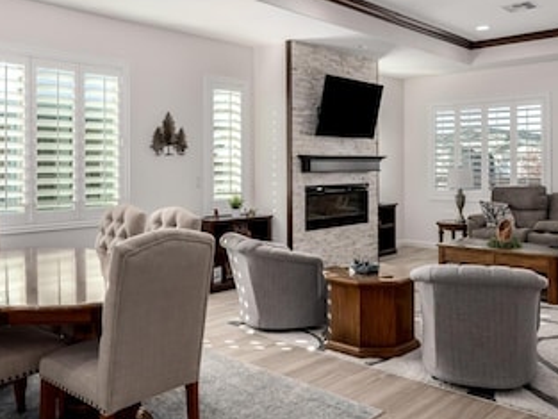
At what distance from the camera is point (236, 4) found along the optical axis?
481 cm

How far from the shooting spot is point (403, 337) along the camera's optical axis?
4.02 metres

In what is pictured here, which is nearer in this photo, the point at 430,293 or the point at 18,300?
the point at 18,300

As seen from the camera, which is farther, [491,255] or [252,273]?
[491,255]

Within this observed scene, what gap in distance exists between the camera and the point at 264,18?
525 cm

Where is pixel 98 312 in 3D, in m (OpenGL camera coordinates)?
(-0.76, -0.43, -2.48)

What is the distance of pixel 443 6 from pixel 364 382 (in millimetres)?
4001

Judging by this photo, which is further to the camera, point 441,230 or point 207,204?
point 441,230

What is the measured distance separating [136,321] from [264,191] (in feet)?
13.9

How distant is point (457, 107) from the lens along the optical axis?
8333 millimetres

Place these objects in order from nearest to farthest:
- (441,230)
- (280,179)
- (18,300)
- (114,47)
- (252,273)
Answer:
(18,300)
(252,273)
(114,47)
(280,179)
(441,230)

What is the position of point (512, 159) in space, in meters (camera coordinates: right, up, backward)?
(3.22, 0.70, -7.79)

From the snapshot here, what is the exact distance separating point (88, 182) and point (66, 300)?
287 centimetres

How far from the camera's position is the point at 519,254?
17.4 feet

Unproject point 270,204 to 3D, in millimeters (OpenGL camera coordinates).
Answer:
(-91, 69, -6402)

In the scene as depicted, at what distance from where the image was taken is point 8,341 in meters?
2.75

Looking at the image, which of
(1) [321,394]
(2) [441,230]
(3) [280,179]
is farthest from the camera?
(2) [441,230]

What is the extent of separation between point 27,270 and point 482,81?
6794 mm

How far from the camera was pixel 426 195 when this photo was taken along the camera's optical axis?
29.0ft

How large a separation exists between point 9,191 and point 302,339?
2607mm

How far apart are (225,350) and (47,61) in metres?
2.84

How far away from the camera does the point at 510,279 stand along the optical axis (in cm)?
308

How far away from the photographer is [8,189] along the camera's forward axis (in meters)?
4.67
